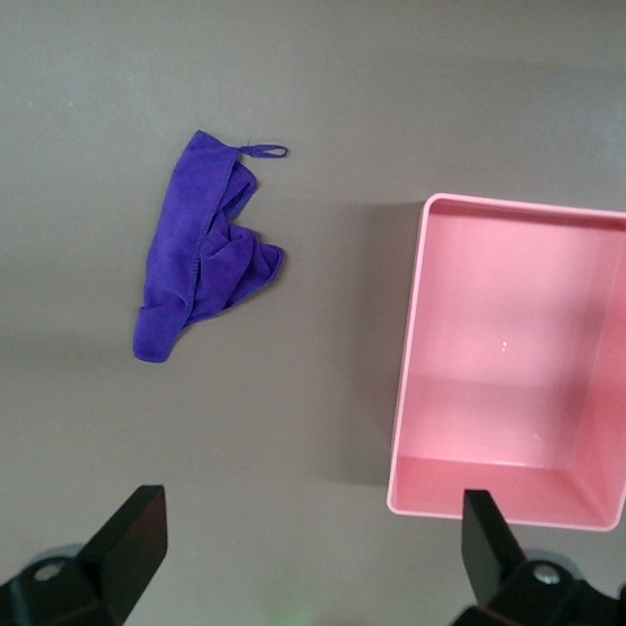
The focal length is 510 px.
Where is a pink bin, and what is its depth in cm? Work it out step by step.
Position in the image: (541, 305)
Edges: (521, 522), (559, 208)
Size in pixels = sqrt((559 - 521)^2 + (522 - 208)^2) = 316 px
Real size: about 32.9 cm
Distance = focal length * real size / size in pixels = 510 * 32.9 / 316 = 53.1 cm
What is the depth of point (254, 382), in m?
0.589
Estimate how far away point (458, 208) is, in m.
0.532
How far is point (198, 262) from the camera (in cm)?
52.3
